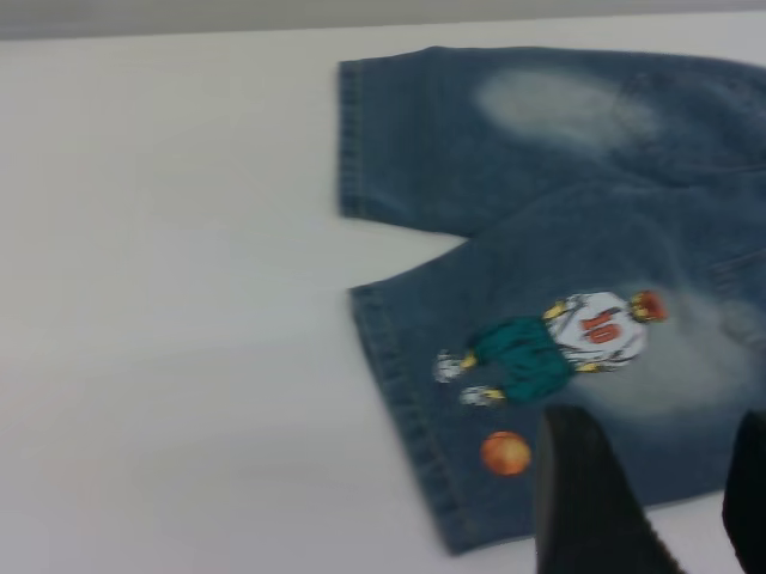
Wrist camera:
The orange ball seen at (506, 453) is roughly 0.031 meters across.
